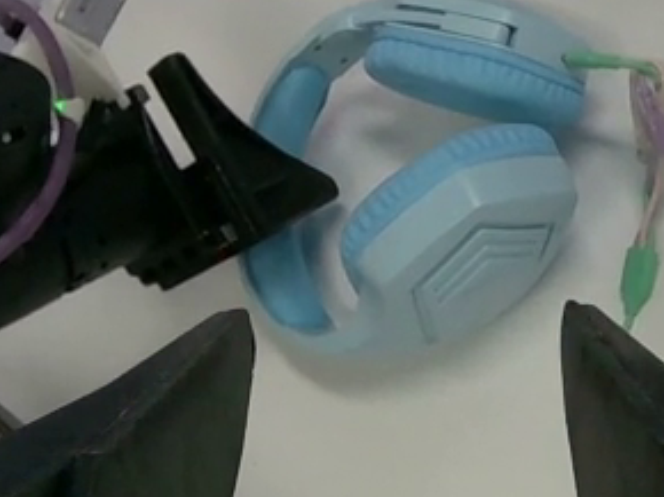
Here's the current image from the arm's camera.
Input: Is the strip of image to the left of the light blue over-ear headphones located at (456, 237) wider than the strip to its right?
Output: Yes.
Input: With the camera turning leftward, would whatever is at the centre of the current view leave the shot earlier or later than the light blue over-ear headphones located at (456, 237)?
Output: Later.
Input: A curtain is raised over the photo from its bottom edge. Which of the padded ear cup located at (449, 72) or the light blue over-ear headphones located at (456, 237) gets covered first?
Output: The light blue over-ear headphones.
